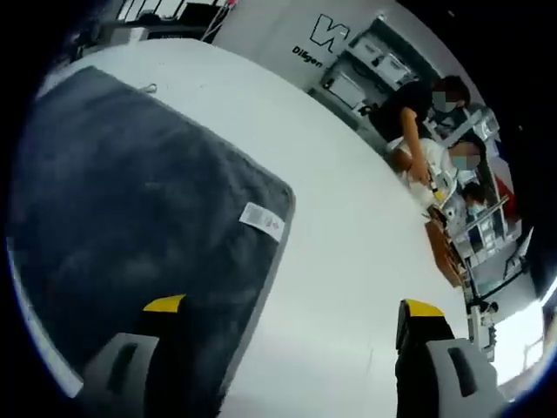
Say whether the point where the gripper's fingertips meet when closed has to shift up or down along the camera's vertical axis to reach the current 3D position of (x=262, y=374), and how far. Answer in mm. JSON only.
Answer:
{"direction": "down", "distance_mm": 82}

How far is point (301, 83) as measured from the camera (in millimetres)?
1991

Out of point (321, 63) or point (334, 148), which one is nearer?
point (334, 148)

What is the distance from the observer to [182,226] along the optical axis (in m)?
0.149

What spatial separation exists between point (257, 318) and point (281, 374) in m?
0.063

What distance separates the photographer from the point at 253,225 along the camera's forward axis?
0.639 ft

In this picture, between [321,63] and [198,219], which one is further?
[321,63]

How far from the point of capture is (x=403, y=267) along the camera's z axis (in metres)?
0.349

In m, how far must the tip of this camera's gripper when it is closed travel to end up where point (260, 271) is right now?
0.059

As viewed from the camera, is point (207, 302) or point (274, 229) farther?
point (274, 229)

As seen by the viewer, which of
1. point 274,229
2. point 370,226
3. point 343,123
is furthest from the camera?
point 343,123

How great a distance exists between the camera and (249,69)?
1.819ft

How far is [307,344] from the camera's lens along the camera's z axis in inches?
6.09

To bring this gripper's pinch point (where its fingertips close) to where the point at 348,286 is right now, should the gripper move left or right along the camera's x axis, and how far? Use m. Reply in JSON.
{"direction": "right", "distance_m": 0.070}

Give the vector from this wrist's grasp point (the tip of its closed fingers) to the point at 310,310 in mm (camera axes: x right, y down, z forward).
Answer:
(12, 44, 52)

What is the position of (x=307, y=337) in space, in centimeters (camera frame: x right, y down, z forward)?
(1.9, 12.2, 15.9)

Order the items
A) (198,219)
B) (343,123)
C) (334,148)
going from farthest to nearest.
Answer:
(343,123) → (334,148) → (198,219)

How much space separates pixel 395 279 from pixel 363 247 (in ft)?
0.360

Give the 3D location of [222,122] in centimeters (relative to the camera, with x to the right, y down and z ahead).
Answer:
(-11.2, -16.2, 26.8)

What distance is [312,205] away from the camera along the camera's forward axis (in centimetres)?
27.9

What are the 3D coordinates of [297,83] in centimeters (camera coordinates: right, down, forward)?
(11.5, -181.8, 200.7)

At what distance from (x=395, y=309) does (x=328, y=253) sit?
180mm

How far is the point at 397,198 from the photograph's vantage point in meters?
0.593

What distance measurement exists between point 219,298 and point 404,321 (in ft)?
0.449

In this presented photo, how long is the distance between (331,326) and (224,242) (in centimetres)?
14.9

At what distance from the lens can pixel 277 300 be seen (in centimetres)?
16.8

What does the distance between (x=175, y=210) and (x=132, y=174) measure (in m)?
0.068
